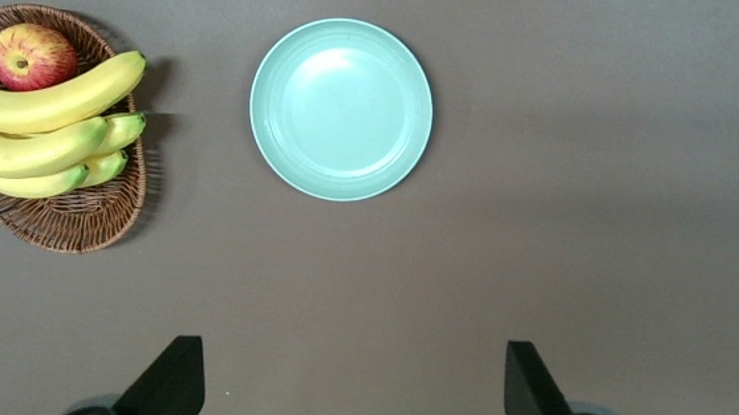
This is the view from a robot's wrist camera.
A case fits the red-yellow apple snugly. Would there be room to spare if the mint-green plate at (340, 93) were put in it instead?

no

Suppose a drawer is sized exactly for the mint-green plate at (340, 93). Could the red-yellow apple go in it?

yes

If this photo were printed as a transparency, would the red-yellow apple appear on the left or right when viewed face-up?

left

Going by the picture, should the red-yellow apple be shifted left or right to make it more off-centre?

left

